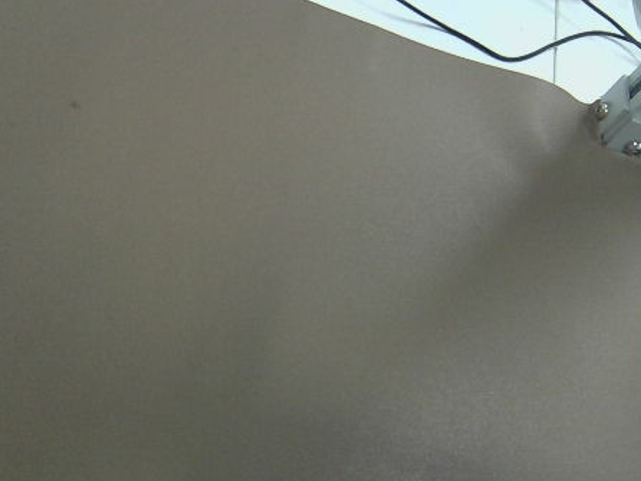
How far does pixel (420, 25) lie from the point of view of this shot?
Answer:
53.3 cm
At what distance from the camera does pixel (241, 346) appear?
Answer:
24.6 cm
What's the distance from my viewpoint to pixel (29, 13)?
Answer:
29.5 cm
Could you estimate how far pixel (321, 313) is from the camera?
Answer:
26.3 cm
